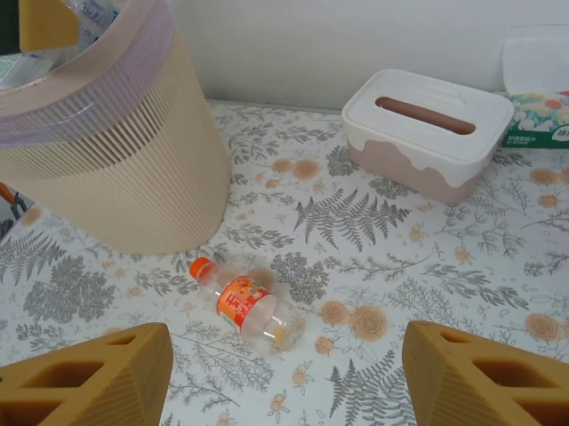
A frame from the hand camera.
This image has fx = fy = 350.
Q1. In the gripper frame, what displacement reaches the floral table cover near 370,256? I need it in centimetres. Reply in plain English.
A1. The fingertips will meet the floral table cover near 370,256 after a gripper-frame move of 10.7 cm to the right, 17.5 cm down and 30.5 cm forward.

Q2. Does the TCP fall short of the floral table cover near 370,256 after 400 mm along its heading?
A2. No.

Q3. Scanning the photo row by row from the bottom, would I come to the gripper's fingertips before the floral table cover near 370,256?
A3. Yes.

